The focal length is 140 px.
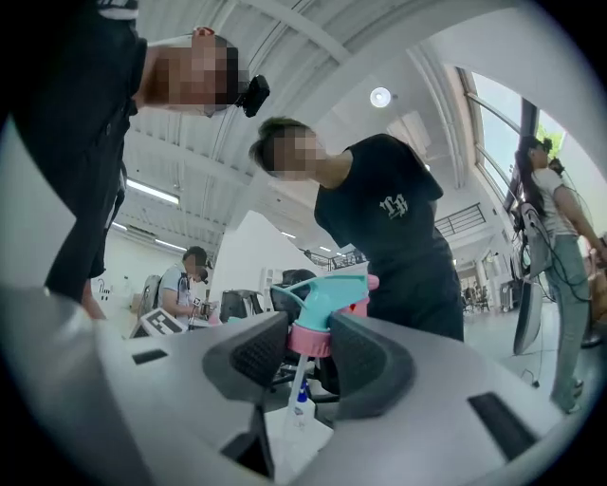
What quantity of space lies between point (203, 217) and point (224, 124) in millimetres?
2524

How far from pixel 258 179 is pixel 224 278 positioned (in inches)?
86.70

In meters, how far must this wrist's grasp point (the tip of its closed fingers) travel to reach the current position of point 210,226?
3.980

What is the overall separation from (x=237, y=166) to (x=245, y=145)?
38.7 centimetres

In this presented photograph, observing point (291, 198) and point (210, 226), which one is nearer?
point (210, 226)

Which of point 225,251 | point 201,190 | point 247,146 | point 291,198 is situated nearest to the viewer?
point 247,146

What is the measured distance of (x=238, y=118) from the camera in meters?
1.199

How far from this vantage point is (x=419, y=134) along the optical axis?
2.941m

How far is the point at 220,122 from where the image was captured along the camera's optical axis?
47.68 inches

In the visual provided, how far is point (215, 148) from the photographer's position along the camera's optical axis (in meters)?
1.507

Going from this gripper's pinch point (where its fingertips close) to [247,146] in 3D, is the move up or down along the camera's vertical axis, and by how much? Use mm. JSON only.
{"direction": "up", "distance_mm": 1275}

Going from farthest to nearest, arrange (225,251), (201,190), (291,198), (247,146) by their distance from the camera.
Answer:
1. (291,198)
2. (225,251)
3. (201,190)
4. (247,146)

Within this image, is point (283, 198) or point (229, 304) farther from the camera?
point (283, 198)

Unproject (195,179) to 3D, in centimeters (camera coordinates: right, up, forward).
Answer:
(-193.4, 107.6, 196.6)

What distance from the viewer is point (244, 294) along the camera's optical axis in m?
2.300

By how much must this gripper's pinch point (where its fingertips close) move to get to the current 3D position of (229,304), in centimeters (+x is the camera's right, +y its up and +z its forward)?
(-141.9, -105.4, 217.9)

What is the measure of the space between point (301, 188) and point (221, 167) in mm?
4454

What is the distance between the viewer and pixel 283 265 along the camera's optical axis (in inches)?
175.82

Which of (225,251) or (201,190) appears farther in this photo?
(225,251)

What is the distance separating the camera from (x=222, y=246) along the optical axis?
288.3cm

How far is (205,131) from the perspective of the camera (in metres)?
1.269

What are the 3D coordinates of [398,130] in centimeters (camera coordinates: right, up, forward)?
(251.1, 314.8, 302.2)

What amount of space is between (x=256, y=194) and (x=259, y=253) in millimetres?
2159

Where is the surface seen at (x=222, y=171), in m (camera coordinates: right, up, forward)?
(-1.233, 1.018, 1.740)

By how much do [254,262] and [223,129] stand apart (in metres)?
3.018

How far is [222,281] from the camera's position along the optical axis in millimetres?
2706
